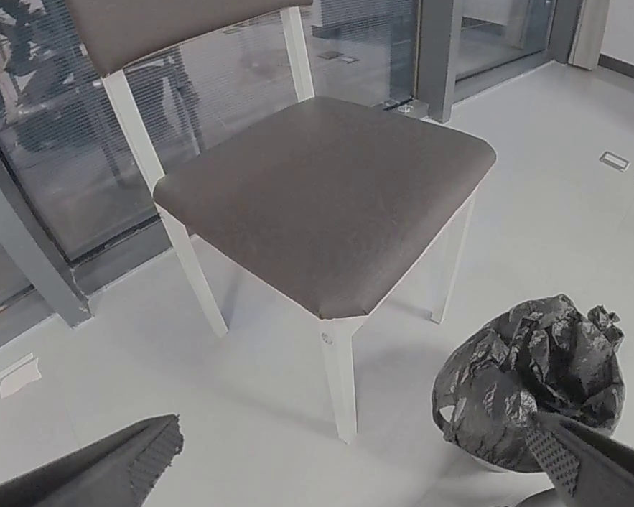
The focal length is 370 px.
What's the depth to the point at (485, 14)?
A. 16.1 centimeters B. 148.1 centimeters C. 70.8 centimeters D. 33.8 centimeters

B.

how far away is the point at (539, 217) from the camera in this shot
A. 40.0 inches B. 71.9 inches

A.

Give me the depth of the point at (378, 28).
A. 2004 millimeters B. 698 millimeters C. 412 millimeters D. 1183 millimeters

D.

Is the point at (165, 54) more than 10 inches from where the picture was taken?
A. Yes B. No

A.

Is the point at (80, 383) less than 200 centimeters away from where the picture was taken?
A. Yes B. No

A.

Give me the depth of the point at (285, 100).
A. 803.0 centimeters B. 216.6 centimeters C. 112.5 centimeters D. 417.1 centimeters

C.

